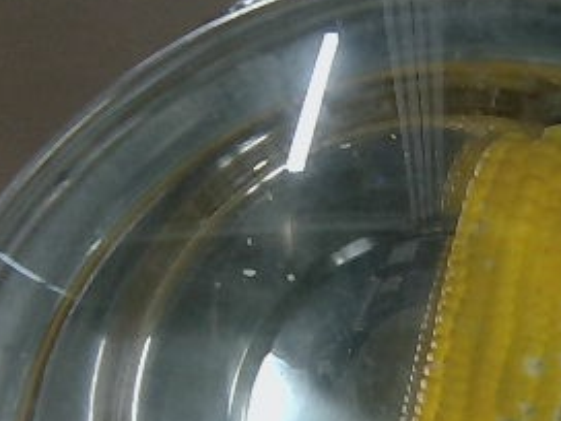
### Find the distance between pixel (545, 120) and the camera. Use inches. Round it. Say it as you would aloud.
Nine inches.

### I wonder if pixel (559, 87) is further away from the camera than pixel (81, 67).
No.

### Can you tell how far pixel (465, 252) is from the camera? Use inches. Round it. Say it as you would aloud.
Nine inches.

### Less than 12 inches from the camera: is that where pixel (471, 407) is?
Yes.

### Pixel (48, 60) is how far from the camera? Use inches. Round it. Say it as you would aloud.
Thirteen inches.

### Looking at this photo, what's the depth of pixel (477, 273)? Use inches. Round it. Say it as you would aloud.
Nine inches.

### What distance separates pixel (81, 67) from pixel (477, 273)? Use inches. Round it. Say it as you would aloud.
Six inches.

